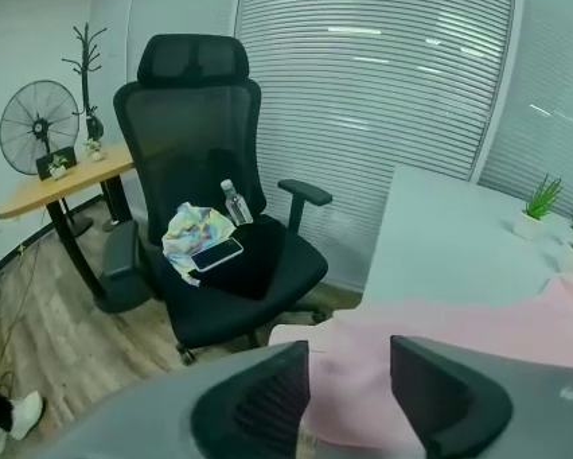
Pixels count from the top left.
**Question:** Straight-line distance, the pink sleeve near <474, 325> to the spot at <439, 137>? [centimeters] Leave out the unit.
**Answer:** 71.6

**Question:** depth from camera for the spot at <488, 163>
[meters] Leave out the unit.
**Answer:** 0.488

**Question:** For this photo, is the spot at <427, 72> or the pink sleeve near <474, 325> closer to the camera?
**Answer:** pink sleeve near <474, 325>

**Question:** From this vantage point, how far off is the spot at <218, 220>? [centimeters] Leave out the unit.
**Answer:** 77.1

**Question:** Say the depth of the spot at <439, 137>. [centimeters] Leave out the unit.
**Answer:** 55.5

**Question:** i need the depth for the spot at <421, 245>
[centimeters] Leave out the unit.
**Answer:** 20.9

